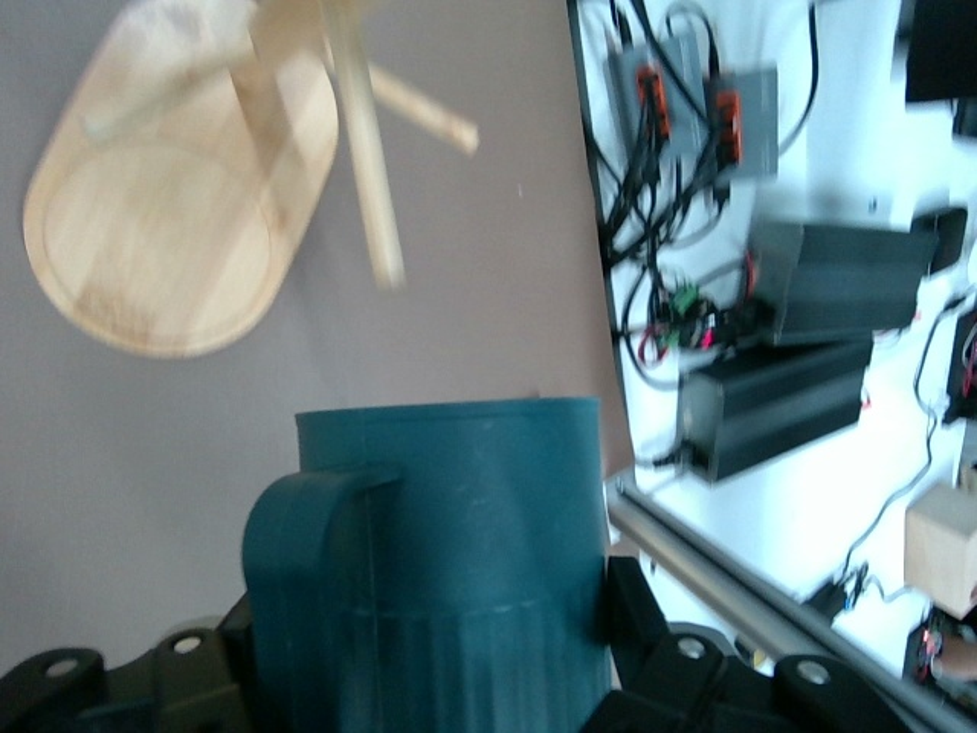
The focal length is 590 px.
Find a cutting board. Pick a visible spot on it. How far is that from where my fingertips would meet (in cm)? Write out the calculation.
Where the fingertips would meet: at (456, 597), depth ≈ 16.4 cm
Cutting board: at (164, 229), depth ≈ 35.3 cm
Ahead = object depth - fingertip depth = 35.3 - 16.4 = 18.9 cm
Right of the fingertips ≈ -18.8 cm
Down from the fingertips ≈ -14.8 cm
Total distance = sqrt(ahead^2 + right^2 + down^2) = sqrt(18.9^2 + (-18.8)^2 + (-14.8)^2) = 30.5 cm
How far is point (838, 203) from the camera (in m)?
0.66
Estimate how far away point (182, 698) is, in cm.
9.2
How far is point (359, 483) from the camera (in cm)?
10.0
